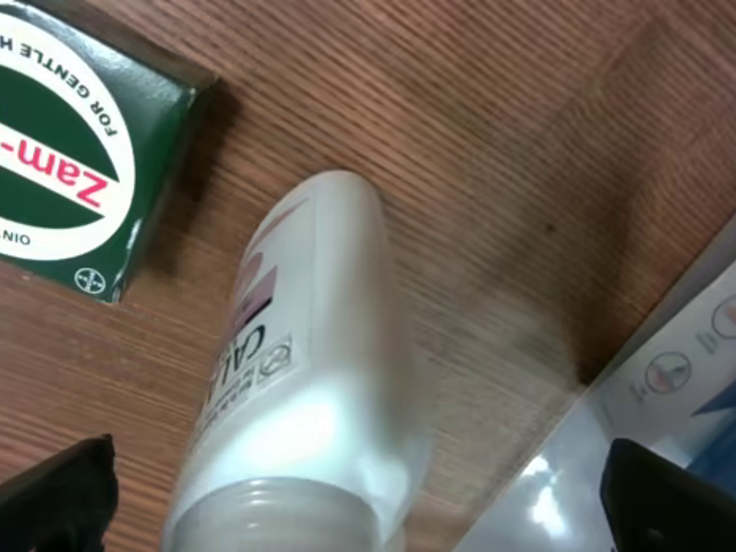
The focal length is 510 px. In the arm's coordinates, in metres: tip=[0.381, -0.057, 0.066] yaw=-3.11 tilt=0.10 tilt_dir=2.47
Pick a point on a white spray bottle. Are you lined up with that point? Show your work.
White spray bottle: at (306, 467)
Where the gripper would land: (341, 268)
Error right in the picture ~ -0.008 m
Error up in the picture ~ 0.022 m (measured in the arm's xy plane; from this camera angle, the point appears below the landing spot)
Picture right, in the arm's axes = (cos(yaw), sin(yaw)) = (cos(-3.11), sin(-3.11)) = (-1.000, -0.032)
Picture up, in the arm's axes = (-sin(yaw), cos(yaw)) = (0.032, -1.000)
Move = error right * picture right + error up * picture up = -0.008 * (-1.000, -0.032) + 0.022 * (0.032, -1.000) = (0.009, -0.022) m
New position = tip + move = (0.381, -0.057) + (0.009, -0.022) = (0.390, -0.079) m
Distance to move = sqrt(0.009**2 + (-0.022)**2) = 0.024 m
Lined up (within 0.02 m)? 0.024 >= 0.02, so no
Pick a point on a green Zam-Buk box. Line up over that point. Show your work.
Green Zam-Buk box: at (22, 126)
Where the gripper would land: (341, 268)
Error right in the picture ~ -0.070 m
Error up in the picture ~ 0.050 m
Picture right, in the arm's axes = (cos(yaw), sin(yaw)) = (cos(-3.11), sin(-3.11)) = (-1.000, -0.032)
Picture up, in the arm's axes = (-sin(yaw), cos(yaw)) = (0.032, -1.000)
Move = error right * picture right + error up * picture up = -0.070 * (-1.000, -0.032) + 0.050 * (0.032, -1.000) = (0.072, -0.048) m
New position = tip + move = (0.381, -0.057) + (0.072, -0.048) = (0.453, -0.105) m
Distance to move = sqrt(0.072**2 + (-0.048)**2) = 0.087 m
Lined up before the move (within 0.02 m)? 0.087 >= 0.02, so no
